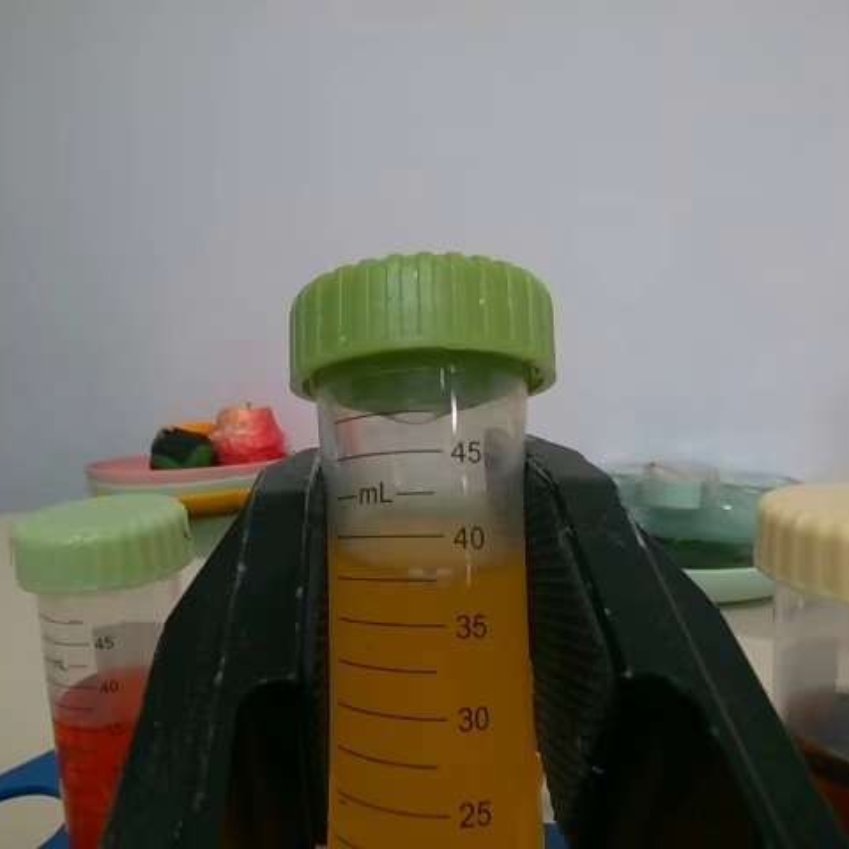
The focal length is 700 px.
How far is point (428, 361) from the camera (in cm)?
7.8
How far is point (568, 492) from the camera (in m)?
0.077
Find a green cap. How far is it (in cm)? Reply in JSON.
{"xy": [405, 301], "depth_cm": 7.5}
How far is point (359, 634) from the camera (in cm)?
8.3
